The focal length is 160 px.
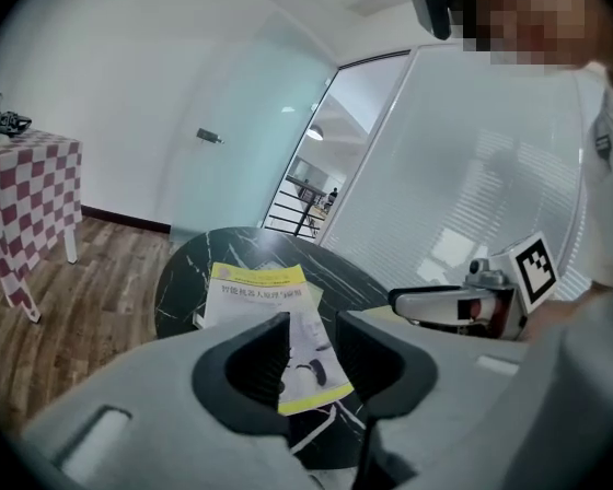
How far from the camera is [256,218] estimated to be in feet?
5.940

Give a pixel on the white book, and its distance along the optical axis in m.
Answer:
[252, 296], 0.280 m

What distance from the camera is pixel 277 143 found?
147.0 cm

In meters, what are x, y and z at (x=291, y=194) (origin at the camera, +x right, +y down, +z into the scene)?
(-0.217, -0.732, 2.300)

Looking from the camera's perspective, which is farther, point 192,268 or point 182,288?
point 192,268

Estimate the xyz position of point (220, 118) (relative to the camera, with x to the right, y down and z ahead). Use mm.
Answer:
(-739, -1047, 1084)

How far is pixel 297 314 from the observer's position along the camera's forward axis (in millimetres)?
283

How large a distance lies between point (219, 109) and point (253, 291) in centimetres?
154.9

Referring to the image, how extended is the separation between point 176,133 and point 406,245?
1.781 m

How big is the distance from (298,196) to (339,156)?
1.011m

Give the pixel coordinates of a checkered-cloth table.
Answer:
(15, 193)

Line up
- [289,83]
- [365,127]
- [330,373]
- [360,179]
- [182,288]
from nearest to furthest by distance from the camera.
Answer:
[330,373] < [182,288] < [360,179] < [289,83] < [365,127]

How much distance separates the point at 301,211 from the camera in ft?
8.110

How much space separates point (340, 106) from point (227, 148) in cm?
165.2

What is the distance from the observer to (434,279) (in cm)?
59.7

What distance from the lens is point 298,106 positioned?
52.75 inches

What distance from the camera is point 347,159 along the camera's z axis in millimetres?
2530

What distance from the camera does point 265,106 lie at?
1205mm

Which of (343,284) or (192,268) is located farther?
(343,284)
